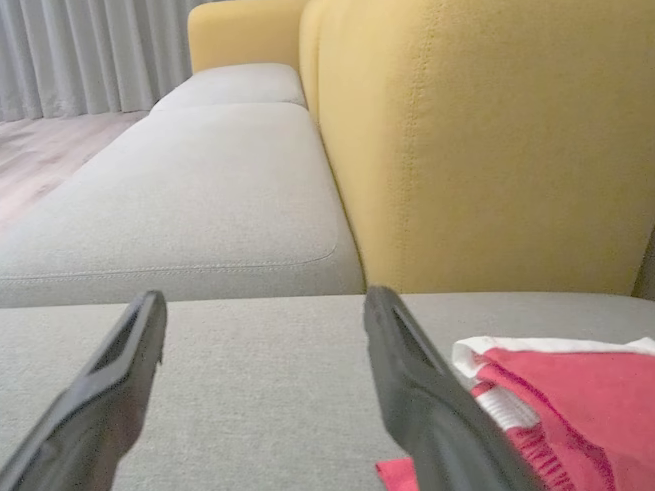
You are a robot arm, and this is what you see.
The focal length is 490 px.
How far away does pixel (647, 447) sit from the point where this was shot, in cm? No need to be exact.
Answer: 20 centimetres
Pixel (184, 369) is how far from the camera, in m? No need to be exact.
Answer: 0.36 metres
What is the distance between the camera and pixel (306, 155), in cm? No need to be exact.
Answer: 103 centimetres
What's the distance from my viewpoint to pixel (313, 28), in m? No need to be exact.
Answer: 1.65 metres
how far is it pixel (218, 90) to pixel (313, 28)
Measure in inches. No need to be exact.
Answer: 18 inches
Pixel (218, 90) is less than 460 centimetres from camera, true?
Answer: yes
